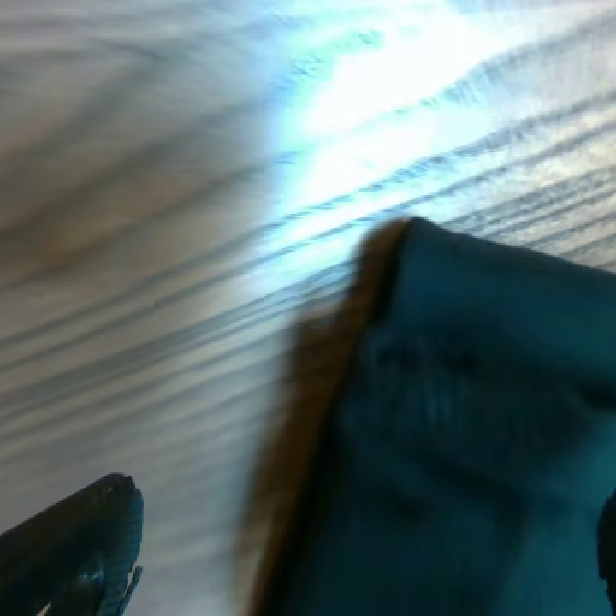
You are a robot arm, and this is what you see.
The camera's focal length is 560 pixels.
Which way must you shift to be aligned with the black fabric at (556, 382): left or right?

Right

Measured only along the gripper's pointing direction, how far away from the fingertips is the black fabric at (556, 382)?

~0.071 metres

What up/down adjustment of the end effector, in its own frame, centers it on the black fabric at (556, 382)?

Down: 0.022 metres

